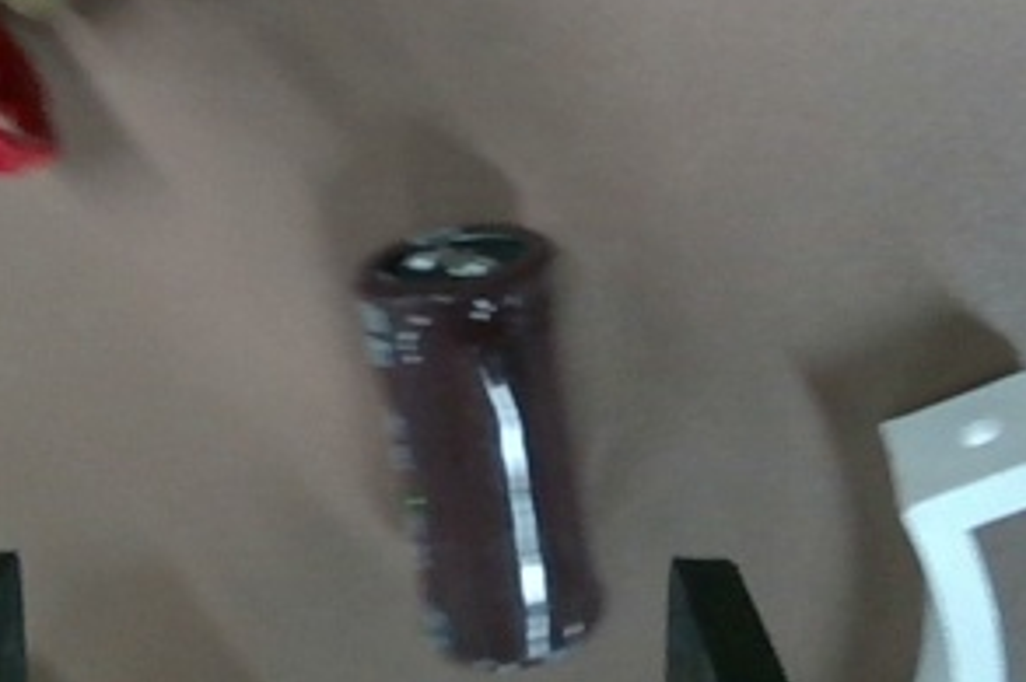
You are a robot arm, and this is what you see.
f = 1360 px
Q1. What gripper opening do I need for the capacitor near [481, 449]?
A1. 2.5 cm.

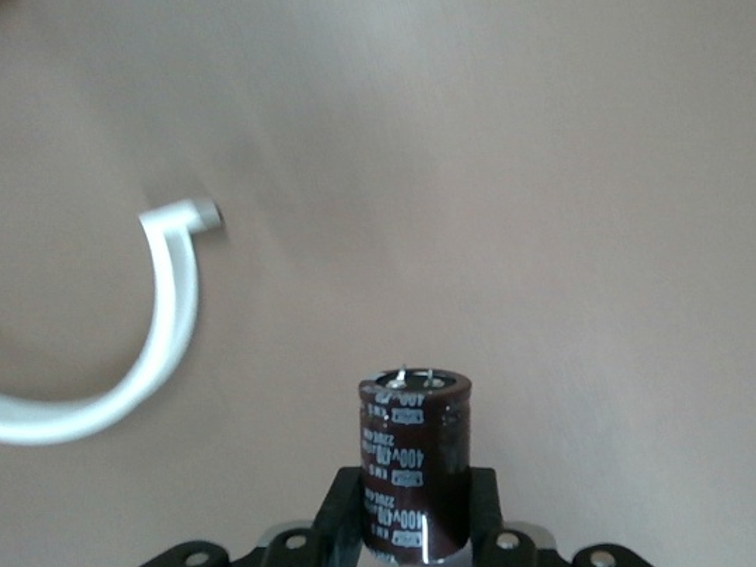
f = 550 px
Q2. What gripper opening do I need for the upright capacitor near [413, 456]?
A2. 2.8 cm.

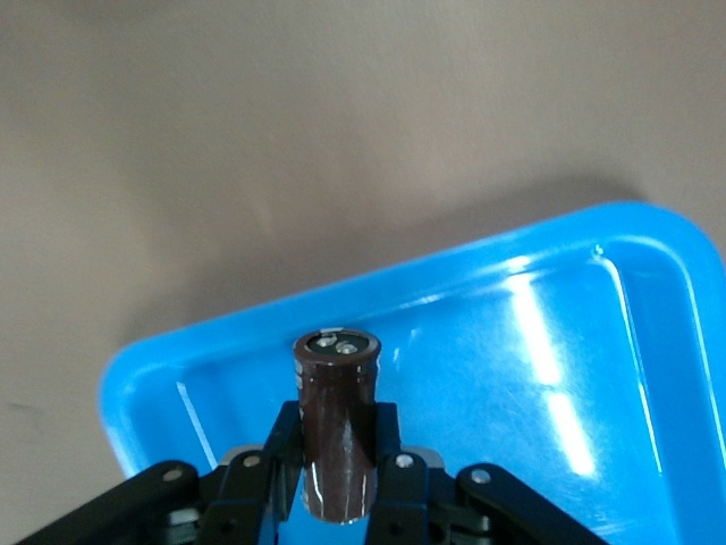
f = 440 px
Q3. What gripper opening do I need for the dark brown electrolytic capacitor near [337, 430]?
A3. 2.5 cm.

